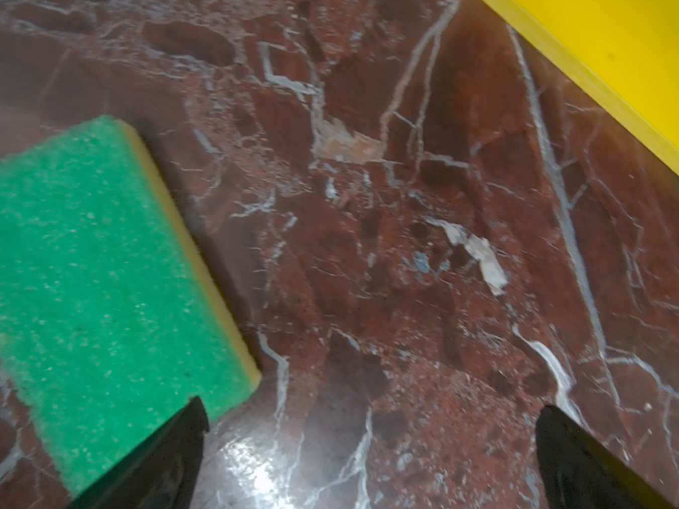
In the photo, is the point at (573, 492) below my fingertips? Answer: yes
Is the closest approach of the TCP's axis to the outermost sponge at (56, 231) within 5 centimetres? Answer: no
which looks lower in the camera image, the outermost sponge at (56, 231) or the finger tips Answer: the finger tips
